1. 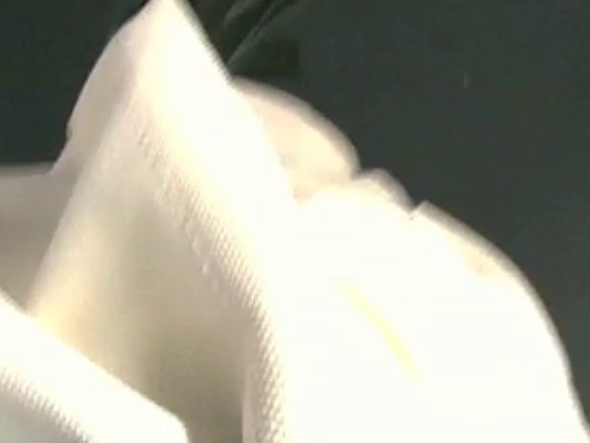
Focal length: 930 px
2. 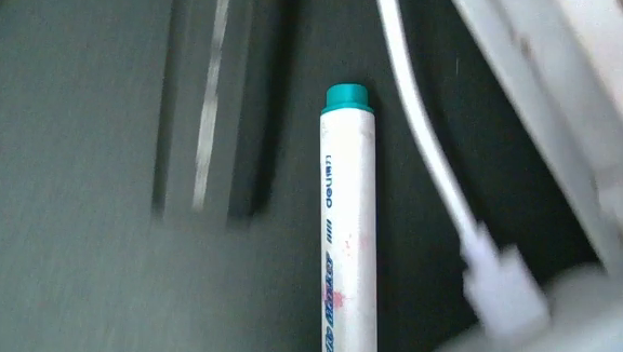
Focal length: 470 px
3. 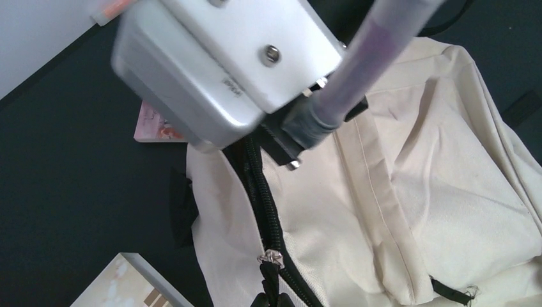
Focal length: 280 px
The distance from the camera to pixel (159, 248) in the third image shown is thirty-three centimetres.
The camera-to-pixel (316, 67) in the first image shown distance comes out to seventy-one centimetres.
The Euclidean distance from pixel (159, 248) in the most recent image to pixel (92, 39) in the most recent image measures thirty-six centimetres.
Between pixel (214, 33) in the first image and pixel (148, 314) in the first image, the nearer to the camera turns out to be pixel (148, 314) in the first image.
